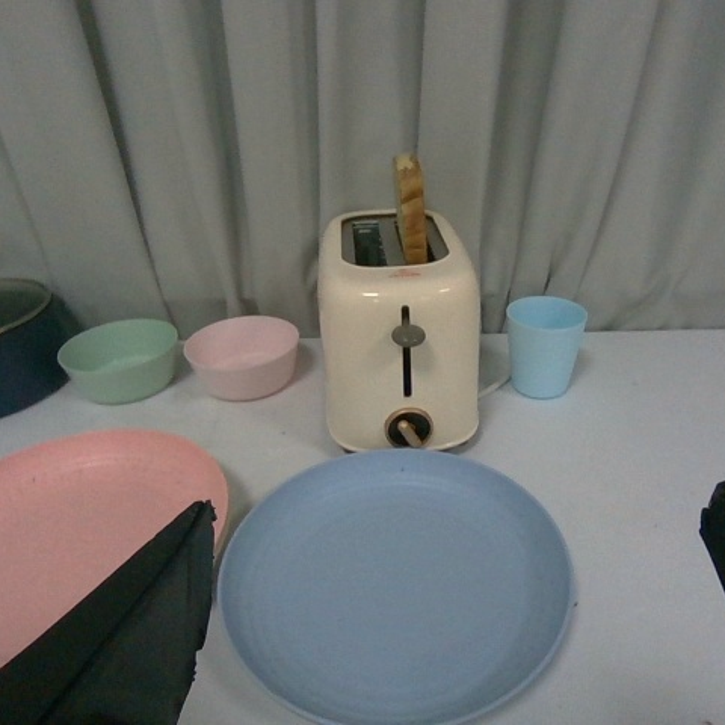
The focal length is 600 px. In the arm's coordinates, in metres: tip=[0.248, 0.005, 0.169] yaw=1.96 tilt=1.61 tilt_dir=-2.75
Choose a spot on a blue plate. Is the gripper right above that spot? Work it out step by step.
Blue plate: pixel (391, 582)
Where the gripper would land: below the image
Gap right in the image ≈ -0.013 m
Gap up in the image ≈ 0.212 m
Image right, in the arm's axes = (cos(yaw), sin(yaw)) = (cos(1.96), sin(1.96)) = (-0.379, 0.925)
Image up, in the arm's axes = (-sin(yaw), cos(yaw)) = (-0.925, -0.379)
Move = gap right · image right + gap up · image up = -0.013 · (-0.379, 0.925) + 0.212 · (-0.925, -0.379) = (-0.191, -0.092) m
Goal = tip + move = (0.248, 0.005) + (-0.191, -0.092) = (0.057, -0.087) m
Length of the move = √((-0.191)² + (-0.092)²) = 0.212 m
Lined up (within 0.02 m)? 0.212 ≥ 0.02, so no
